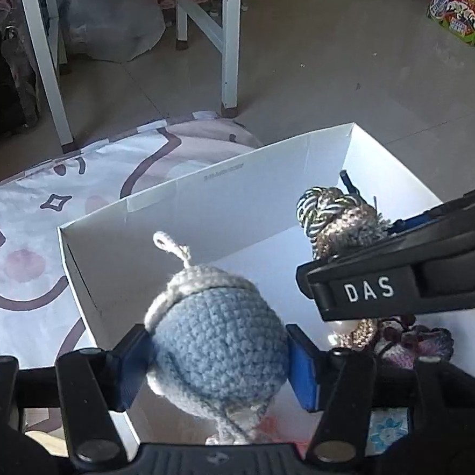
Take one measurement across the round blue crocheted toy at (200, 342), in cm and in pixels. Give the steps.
True span ~ 5.0 cm
Edge pixels: (147, 313), (280, 387)
Span in pixels = sqrt((280 - 147)**2 + (387 - 313)**2) = 152 px
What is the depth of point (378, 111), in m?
0.83
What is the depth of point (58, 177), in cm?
44.0
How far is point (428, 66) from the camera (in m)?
1.01
